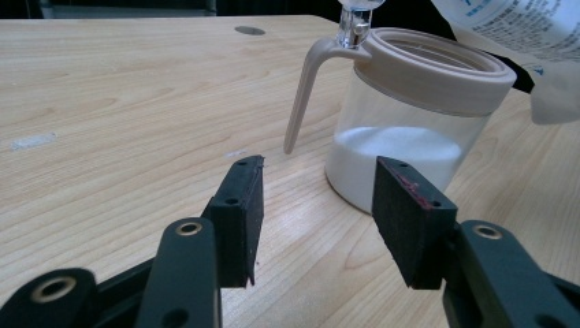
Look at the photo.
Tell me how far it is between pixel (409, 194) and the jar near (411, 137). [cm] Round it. I'd say 16 centimetres.
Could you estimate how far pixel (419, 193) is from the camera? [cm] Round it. It's roughly 8 centimetres from the lens.
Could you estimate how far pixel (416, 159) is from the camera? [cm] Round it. It's roughly 23 centimetres from the lens.
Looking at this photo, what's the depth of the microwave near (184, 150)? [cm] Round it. I can't spot any microwave.
